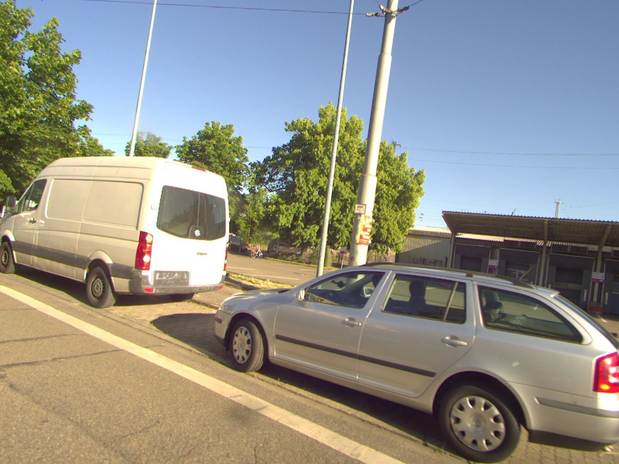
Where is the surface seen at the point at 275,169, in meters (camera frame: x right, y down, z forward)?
(-3.18, -5.63, 36.07)

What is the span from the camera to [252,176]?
3537cm

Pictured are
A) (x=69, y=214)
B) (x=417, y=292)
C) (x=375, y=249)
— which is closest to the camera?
(x=417, y=292)

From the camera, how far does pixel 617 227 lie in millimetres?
21585

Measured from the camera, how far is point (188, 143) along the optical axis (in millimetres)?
37426

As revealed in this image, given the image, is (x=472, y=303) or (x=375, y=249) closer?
(x=472, y=303)

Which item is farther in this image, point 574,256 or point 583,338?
point 574,256

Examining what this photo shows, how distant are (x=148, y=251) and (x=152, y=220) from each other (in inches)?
18.5

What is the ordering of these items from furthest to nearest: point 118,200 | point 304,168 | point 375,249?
point 375,249 > point 304,168 > point 118,200

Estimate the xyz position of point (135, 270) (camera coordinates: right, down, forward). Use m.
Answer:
(-2.78, 0.59, 6.09)

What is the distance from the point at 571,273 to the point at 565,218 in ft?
17.2

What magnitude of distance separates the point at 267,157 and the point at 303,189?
1067cm

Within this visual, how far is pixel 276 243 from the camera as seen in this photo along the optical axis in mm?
34291

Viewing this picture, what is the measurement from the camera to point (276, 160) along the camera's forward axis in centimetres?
3849

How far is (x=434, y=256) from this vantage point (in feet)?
117

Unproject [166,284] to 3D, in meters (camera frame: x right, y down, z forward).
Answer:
(-2.41, 0.85, 6.46)

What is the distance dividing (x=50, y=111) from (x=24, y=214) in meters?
4.66

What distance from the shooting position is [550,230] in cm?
2462

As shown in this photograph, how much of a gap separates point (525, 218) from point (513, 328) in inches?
915

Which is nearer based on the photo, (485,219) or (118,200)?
(118,200)

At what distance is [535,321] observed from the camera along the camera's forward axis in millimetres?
3644

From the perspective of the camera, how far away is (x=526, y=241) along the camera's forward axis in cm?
3042

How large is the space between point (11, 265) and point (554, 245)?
28.3 meters
